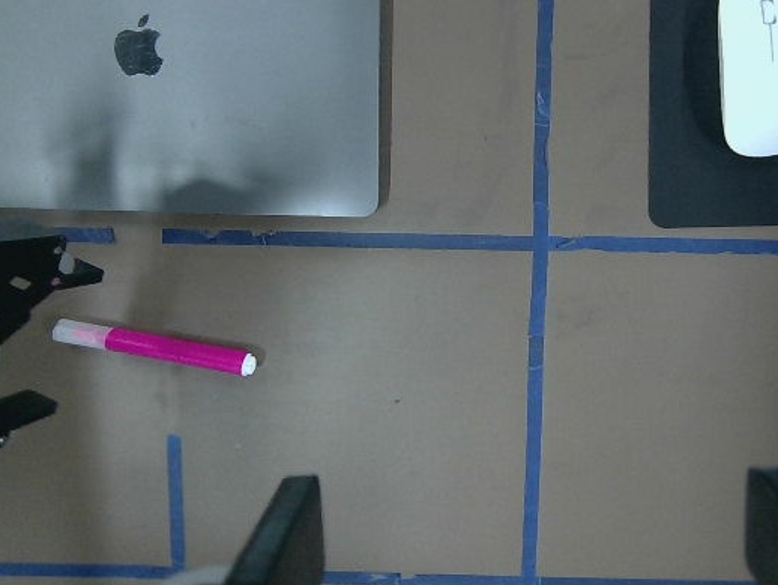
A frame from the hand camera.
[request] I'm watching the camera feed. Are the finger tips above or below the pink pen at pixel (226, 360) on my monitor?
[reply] Below.
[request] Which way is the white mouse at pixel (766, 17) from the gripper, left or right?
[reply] Right.
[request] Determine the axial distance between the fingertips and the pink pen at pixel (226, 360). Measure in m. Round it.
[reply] 0.30 m.
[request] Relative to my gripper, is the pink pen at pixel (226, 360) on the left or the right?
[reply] Left.
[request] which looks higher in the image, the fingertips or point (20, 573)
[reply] The fingertips.
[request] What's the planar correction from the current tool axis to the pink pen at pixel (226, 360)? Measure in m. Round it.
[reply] Left 0.18 m, down 0.06 m.
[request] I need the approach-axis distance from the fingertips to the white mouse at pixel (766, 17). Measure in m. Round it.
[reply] 0.28 m.
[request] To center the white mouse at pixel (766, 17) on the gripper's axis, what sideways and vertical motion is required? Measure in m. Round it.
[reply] Right 0.16 m, up 0.16 m.
